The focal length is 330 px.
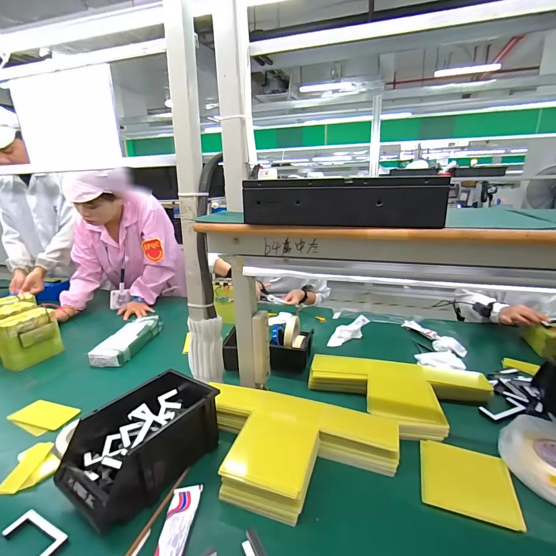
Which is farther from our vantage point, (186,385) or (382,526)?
(186,385)

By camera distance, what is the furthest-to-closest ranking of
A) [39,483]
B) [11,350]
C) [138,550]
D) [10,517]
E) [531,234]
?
1. [11,350]
2. [39,483]
3. [10,517]
4. [138,550]
5. [531,234]

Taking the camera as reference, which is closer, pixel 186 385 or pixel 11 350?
pixel 186 385

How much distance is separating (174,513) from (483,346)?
1.08m

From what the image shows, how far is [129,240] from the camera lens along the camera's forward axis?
1375 millimetres

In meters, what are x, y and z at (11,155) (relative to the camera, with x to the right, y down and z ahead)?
(-1.123, -0.516, 1.393)

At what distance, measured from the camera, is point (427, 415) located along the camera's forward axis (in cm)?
67.5

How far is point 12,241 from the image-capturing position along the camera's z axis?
1.60 meters

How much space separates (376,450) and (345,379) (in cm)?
21.9

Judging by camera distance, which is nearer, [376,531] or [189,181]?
[376,531]

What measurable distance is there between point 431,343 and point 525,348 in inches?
11.93

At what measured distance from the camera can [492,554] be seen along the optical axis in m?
0.46

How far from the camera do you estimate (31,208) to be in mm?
1553

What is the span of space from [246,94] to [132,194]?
867mm

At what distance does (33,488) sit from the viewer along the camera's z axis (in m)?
0.58

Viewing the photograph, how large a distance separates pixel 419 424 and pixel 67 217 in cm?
161.7

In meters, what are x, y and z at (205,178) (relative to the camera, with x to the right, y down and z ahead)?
(-0.154, -0.212, 0.700)

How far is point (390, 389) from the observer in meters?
0.76

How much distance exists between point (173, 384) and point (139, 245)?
0.86 metres

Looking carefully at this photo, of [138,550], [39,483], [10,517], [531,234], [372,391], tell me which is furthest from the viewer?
[372,391]

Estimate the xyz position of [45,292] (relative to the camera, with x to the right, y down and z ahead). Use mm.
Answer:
(-1069, 66, 1519)

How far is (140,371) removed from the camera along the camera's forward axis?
113.6 cm

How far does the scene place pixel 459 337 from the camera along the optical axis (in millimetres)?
1202
